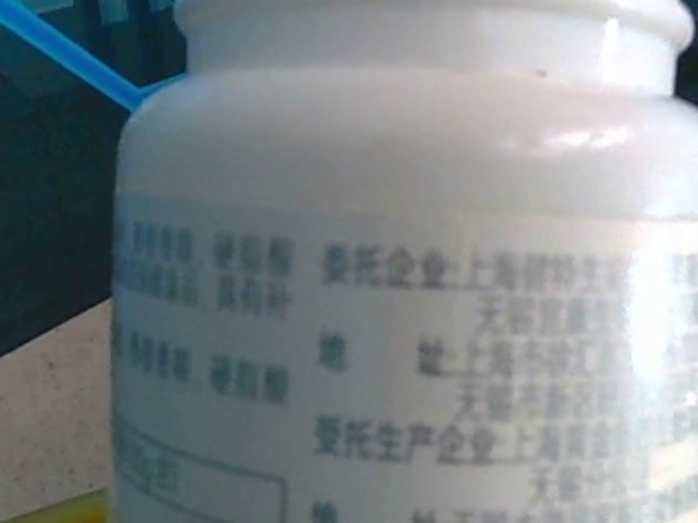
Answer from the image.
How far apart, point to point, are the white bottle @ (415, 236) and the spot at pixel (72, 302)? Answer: 651mm.
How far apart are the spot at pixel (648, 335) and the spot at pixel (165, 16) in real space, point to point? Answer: 641mm.
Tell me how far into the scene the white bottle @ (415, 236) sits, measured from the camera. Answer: 48mm.
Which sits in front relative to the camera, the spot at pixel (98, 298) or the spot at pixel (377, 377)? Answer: The spot at pixel (377, 377).
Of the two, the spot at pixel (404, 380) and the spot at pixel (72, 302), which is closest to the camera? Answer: The spot at pixel (404, 380).
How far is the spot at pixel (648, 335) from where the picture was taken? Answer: 52mm.
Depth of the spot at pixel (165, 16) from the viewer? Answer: 644mm.
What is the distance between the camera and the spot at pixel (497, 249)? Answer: 48mm.
